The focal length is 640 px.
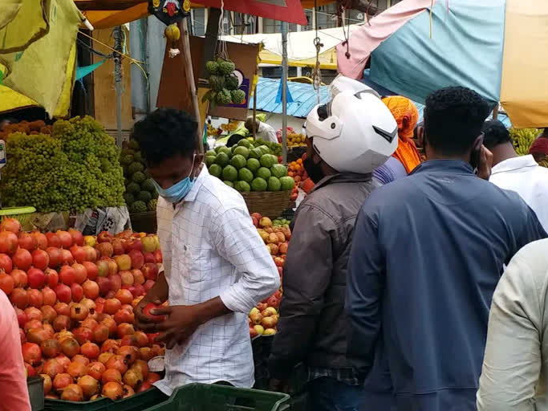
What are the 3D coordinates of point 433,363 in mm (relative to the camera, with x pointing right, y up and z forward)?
(558, -551, 2260)

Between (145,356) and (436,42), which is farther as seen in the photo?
(436,42)

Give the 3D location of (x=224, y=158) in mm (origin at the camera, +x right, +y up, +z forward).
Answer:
(-511, 482, 6605)

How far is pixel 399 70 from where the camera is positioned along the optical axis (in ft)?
24.1

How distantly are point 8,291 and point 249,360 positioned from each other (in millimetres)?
1399

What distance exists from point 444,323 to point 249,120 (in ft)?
27.6

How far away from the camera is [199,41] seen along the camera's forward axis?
5626 mm

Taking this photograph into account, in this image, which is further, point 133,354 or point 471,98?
point 133,354

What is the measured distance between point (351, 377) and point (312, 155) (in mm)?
1047

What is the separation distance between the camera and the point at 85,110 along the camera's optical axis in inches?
319

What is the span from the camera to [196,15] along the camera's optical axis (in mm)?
34836

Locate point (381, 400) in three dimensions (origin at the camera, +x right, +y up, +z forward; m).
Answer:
(0.40, -0.72, 2.39)

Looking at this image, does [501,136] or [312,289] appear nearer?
[312,289]

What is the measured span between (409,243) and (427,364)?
1.38ft

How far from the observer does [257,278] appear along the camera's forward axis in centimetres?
261

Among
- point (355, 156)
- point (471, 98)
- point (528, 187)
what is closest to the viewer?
point (471, 98)

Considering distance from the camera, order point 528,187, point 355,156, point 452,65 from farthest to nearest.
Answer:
point 452,65 > point 528,187 > point 355,156

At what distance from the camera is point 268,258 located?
2660 mm

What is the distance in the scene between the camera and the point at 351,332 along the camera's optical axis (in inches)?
95.0

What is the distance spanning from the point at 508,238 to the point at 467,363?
1.55ft

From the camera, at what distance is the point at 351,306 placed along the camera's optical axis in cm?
239

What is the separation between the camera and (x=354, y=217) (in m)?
2.78

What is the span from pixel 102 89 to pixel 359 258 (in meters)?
6.28
